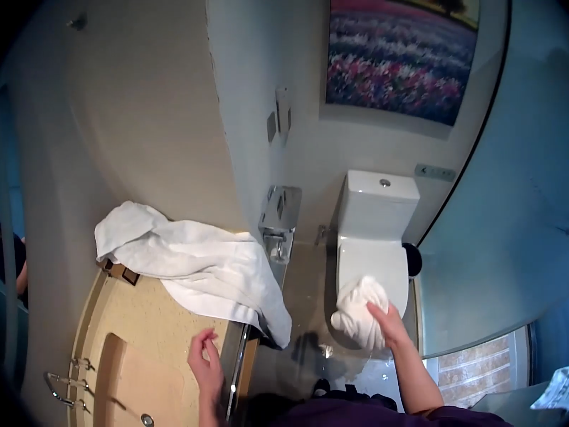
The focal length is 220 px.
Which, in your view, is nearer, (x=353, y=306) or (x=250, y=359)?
(x=353, y=306)

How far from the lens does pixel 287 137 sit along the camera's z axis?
0.953m

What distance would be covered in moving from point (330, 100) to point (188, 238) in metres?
0.723

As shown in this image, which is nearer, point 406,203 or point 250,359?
point 250,359

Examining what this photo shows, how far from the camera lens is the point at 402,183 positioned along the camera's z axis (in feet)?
3.058

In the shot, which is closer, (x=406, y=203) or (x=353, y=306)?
(x=353, y=306)

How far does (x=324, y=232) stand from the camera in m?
1.457

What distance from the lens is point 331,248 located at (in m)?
1.516

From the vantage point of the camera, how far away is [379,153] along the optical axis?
3.085ft

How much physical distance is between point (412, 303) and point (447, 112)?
120.6 cm

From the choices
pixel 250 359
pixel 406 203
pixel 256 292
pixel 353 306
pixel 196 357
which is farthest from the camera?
pixel 406 203

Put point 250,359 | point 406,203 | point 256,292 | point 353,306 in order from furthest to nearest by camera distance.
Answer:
point 406,203, point 250,359, point 256,292, point 353,306

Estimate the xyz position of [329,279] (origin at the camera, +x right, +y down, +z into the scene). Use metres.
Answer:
(0.301, 0.444, 1.409)

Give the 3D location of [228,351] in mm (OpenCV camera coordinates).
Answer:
(-172, 407, 539)

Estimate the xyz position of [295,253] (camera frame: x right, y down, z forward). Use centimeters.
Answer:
(7.6, 26.7, 145.7)

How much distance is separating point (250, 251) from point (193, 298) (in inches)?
8.95

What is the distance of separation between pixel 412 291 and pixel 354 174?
0.974m

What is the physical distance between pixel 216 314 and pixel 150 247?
29.8 cm

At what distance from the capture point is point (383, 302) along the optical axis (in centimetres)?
40.3

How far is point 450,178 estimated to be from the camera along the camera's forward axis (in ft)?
3.052

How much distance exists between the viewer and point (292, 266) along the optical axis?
1425mm

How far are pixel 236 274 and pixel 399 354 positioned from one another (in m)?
0.460

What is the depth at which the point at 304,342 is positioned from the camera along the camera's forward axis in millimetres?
1148
